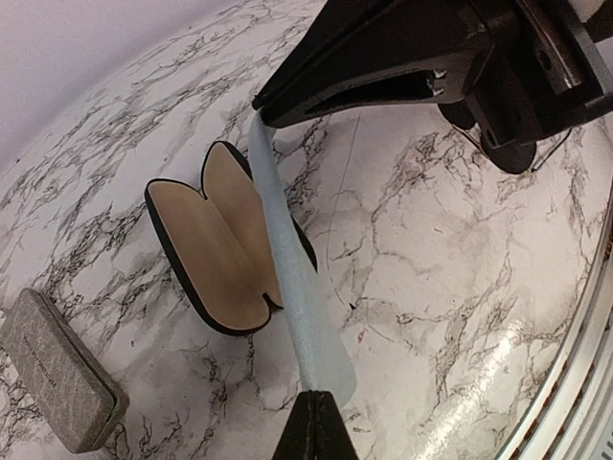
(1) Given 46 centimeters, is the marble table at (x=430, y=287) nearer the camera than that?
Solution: Yes.
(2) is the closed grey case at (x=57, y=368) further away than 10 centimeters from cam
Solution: Yes.
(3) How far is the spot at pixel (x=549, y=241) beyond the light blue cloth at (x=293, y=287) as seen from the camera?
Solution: 14.6 centimeters.
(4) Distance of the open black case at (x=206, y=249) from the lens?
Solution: 24.4 centimeters.
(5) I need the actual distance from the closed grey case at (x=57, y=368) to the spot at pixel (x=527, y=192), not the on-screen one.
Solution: 45.7 centimeters.
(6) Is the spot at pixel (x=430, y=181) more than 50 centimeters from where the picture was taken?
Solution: No.
